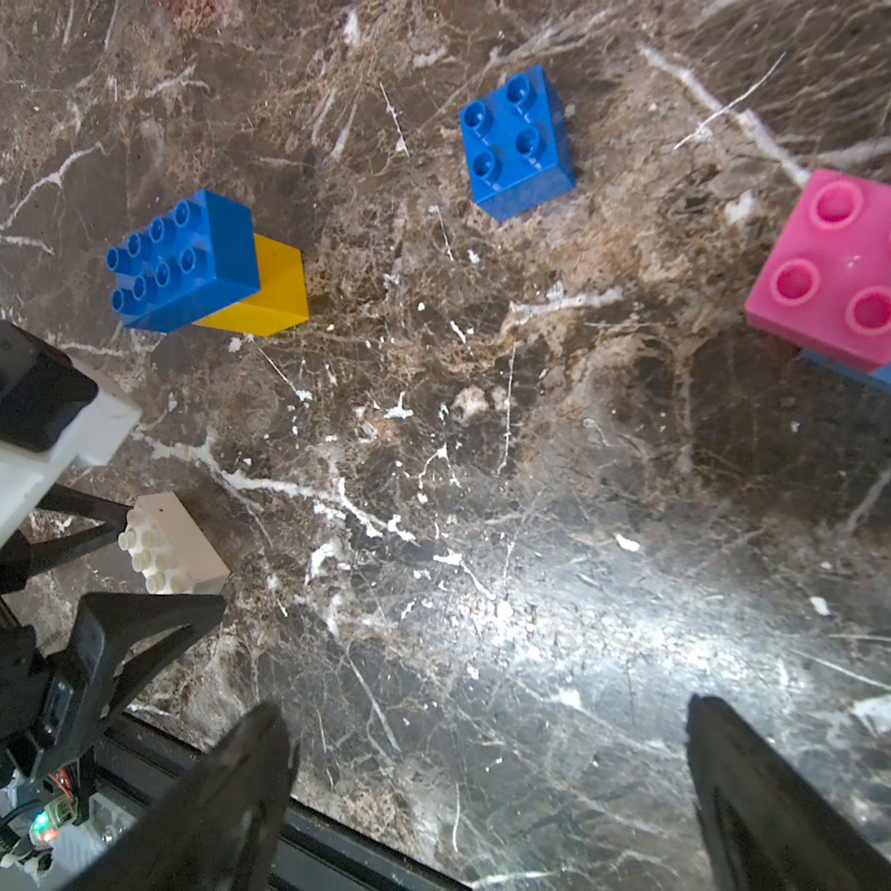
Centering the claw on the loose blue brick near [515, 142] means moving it 0.01 meters right and 0.10 meters up.
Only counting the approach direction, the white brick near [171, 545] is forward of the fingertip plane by 0.15 meters.
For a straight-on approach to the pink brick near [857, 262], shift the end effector 0.08 meters right and 0.07 meters up.
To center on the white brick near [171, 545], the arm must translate left.
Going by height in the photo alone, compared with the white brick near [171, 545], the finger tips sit lower.
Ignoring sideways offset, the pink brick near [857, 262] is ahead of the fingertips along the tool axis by 0.05 meters.
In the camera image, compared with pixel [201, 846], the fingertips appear higher.
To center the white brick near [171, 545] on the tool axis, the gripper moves 0.17 meters left and 0.08 meters down.
